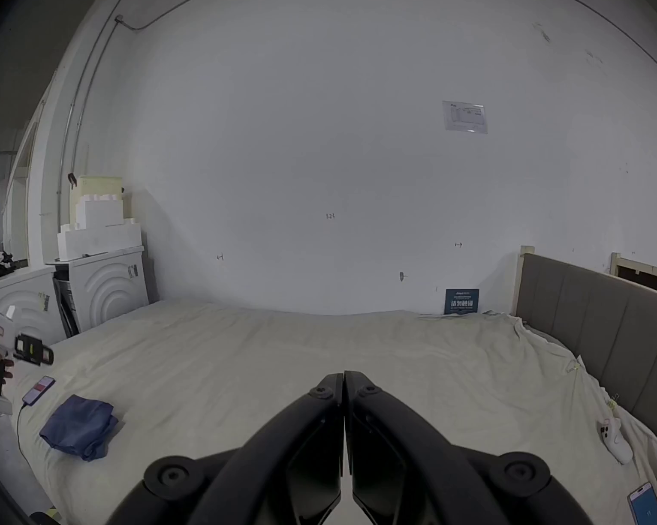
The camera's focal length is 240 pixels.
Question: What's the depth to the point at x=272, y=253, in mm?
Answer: Estimated at 1223 millimeters.

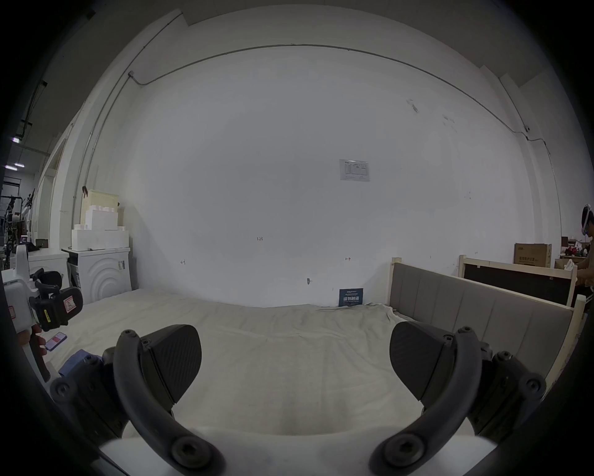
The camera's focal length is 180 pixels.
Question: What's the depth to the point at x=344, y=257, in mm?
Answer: Estimated at 1178 millimeters.

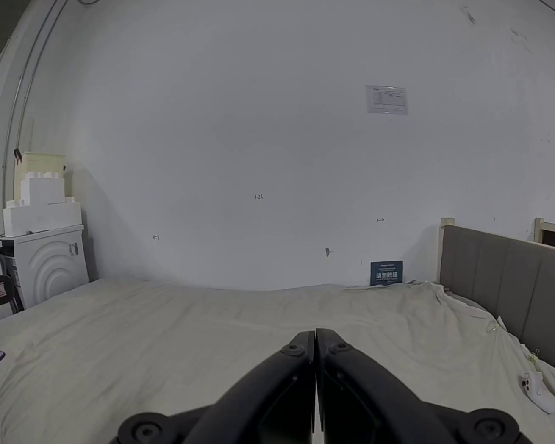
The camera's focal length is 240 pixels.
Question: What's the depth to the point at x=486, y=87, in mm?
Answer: Estimated at 925 millimeters.

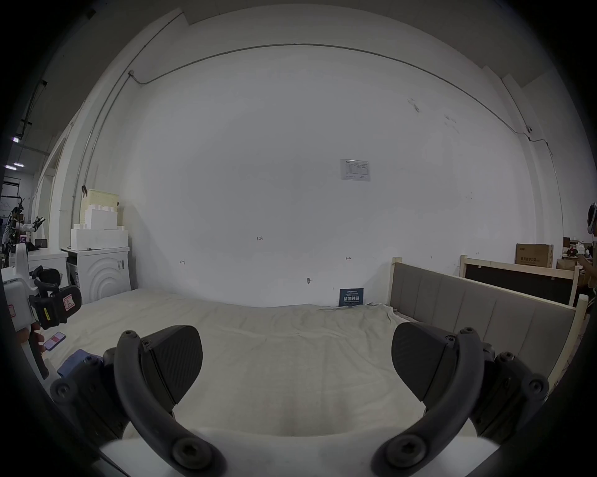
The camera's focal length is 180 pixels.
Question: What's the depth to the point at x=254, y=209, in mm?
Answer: Estimated at 1179 millimeters.

